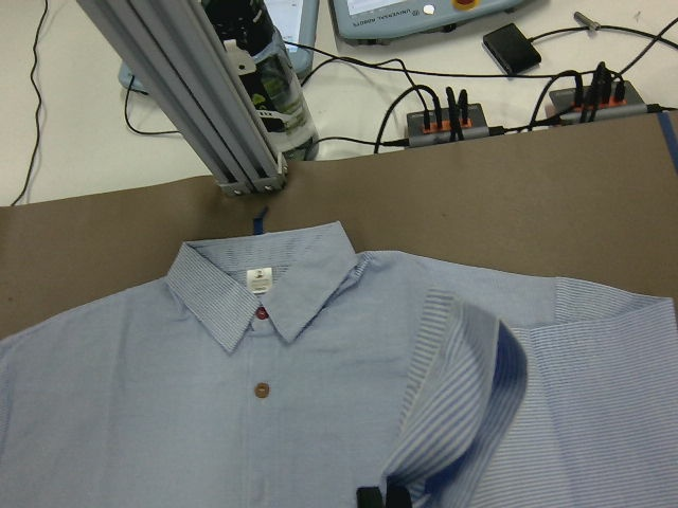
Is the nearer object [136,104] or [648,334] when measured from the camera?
[648,334]

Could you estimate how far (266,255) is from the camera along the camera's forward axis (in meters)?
0.48

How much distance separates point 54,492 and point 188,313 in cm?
19.1

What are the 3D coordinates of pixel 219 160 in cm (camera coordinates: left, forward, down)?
(11.4, 46.5, -8.7)

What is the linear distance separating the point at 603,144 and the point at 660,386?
8.84 inches

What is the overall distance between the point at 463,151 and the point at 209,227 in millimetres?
271

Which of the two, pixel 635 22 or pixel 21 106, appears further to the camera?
pixel 21 106

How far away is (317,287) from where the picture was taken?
0.46 metres

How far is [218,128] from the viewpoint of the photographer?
0.42m

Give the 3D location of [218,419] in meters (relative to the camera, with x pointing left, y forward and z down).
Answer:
(0.107, 0.430, 0.147)

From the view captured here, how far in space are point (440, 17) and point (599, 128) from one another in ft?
0.97

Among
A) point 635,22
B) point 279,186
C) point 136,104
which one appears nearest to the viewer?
point 279,186

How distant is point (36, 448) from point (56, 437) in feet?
0.07

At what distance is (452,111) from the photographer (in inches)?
22.84

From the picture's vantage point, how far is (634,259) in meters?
0.42

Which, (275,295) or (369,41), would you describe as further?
(369,41)

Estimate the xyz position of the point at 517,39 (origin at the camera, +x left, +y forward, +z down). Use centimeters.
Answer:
(-23.5, 64.8, -28.2)

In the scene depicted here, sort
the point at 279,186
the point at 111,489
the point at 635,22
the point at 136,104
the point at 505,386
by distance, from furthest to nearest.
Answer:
the point at 136,104 → the point at 635,22 → the point at 279,186 → the point at 111,489 → the point at 505,386

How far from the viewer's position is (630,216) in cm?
43.3

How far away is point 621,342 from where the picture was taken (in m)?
0.39

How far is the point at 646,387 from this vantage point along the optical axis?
37.8cm

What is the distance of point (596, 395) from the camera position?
1.253ft

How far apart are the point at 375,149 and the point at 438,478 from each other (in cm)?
49.4
